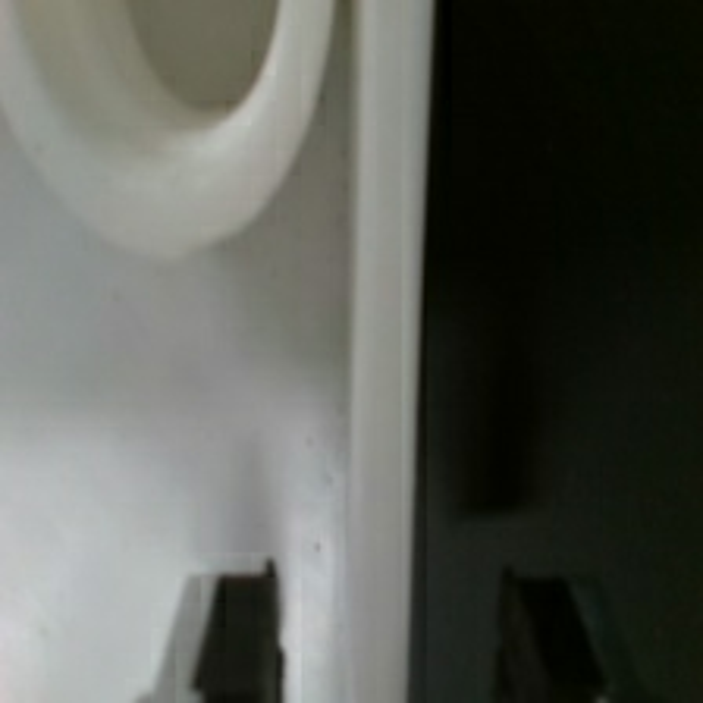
Operator: Tell me the distance between pixel column 466, row 142 and pixel column 488, row 513. Give it in centimeters. Just the number.
Robot: 4.0
Operator: What's the distance from my viewpoint to pixel column 167, row 475 (centimeters)? Just the number.
Robot: 8.5
Operator: From the camera, how far is pixel column 466, row 142 (centimeters)? Just the number.
Robot: 8.0
Operator: Along the viewing direction, how far away is pixel column 324, row 230 (centimeters)? Just the number.
Robot: 7.9
